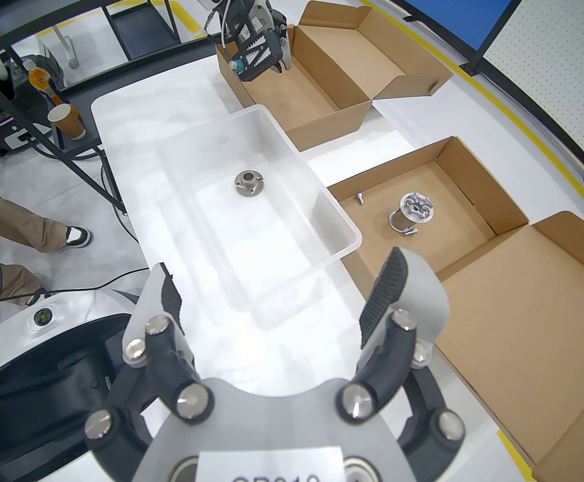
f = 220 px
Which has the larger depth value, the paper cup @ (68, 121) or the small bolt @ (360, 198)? the paper cup
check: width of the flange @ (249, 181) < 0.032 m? nope
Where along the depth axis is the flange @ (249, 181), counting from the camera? 40.4 cm
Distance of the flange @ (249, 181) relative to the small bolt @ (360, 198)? 21.4 cm
